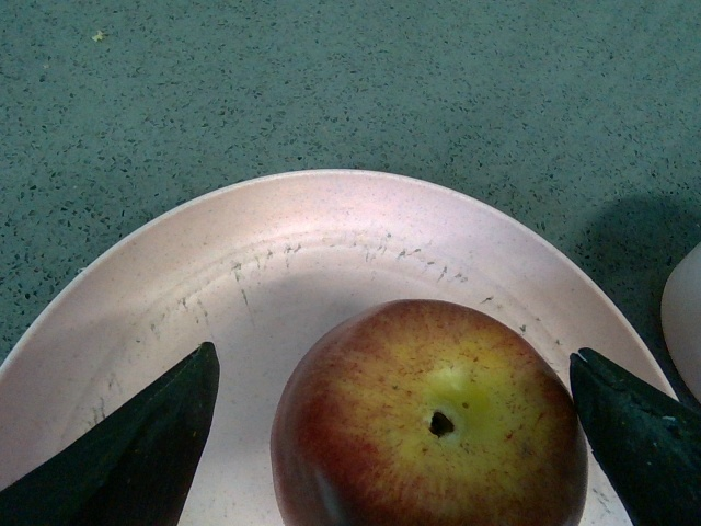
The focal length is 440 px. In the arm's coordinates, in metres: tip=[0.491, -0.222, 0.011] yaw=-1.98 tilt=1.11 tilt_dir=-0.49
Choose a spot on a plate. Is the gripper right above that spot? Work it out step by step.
Plate: at (254, 267)
Going straight down, the gripper lands at: (388, 361)
Error right in the image ≈ -0.039 m
Error up in the image ≈ 0.057 m
Image right, in the arm's axes = (cos(yaw), sin(yaw)) = (cos(-1.98), sin(-1.98)) = (-0.398, -0.917)
Image up, in the arm's axes = (-sin(yaw), cos(yaw)) = (0.917, -0.398)
Move = error right × image right + error up × image up = -0.039 × (-0.398, -0.917) + 0.057 × (0.917, -0.398) = (0.068, 0.013) m
Goal = tip + move = (0.491, -0.222) + (0.068, 0.013) = (0.559, -0.209) m
Length of the move = √(0.068² + 0.013²) = 0.069 m
Lined up (within 0.02 m)? 0.069 ≥ 0.02, so no
